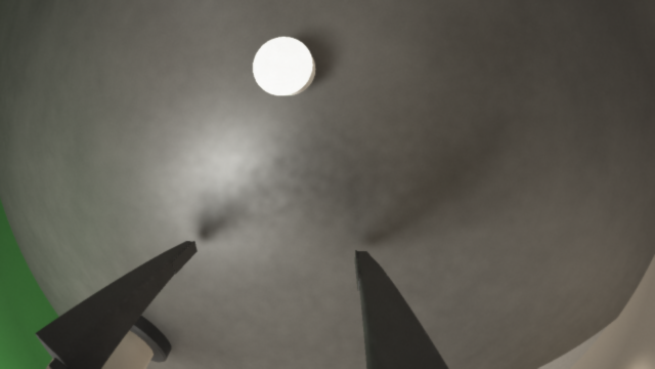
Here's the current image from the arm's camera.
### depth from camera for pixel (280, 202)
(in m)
~0.141 meters

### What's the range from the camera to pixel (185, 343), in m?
~0.208 meters

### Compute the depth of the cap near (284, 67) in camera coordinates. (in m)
~0.098 meters

